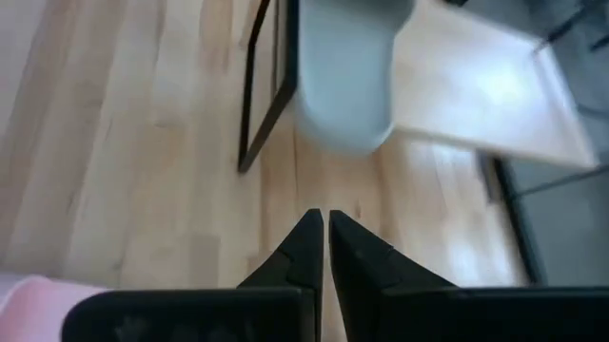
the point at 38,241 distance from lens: 27 centimetres
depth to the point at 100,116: 33 centimetres
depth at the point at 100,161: 32 centimetres
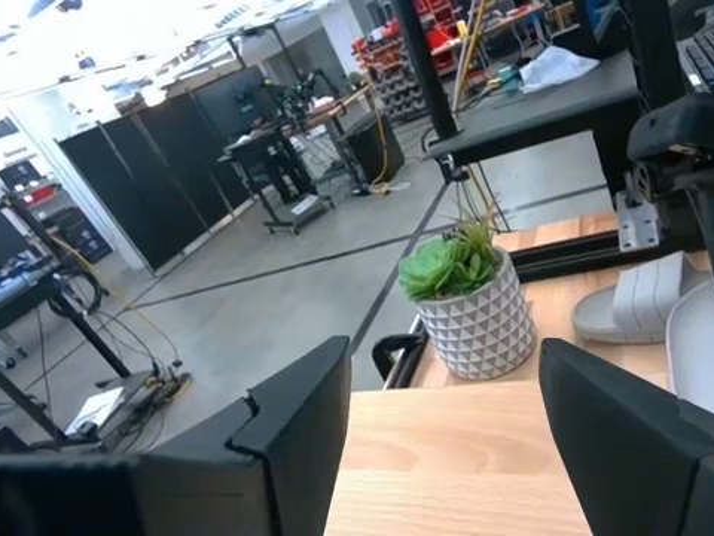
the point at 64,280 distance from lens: 288 centimetres
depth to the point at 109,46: 473 centimetres
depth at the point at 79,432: 281 centimetres
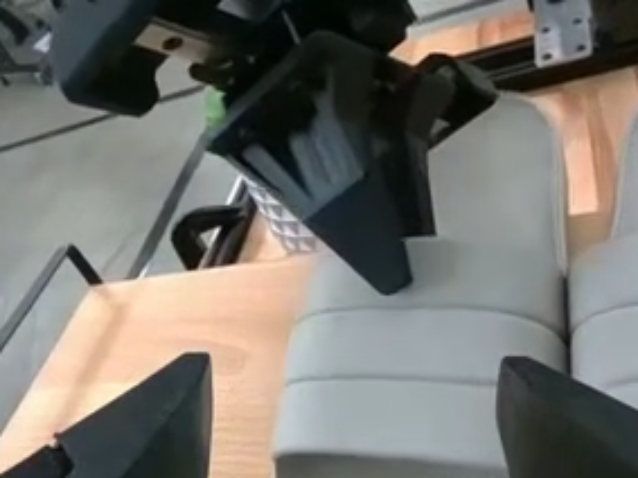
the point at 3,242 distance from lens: 285 centimetres
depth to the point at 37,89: 411 centimetres
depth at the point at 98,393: 39 centimetres
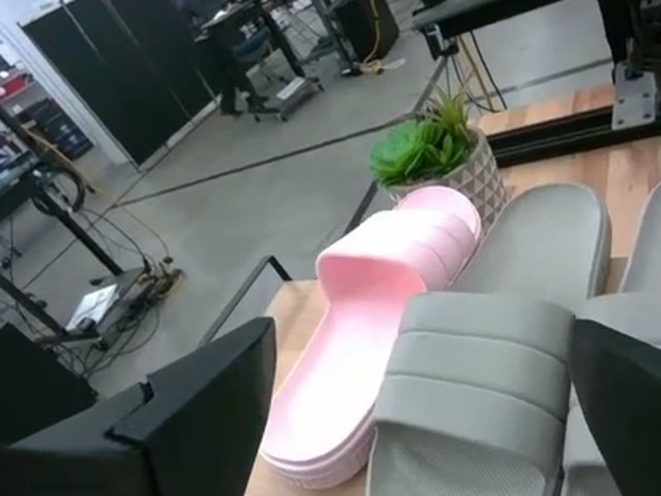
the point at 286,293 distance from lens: 51 centimetres
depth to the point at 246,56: 452 centimetres
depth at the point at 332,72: 470 centimetres
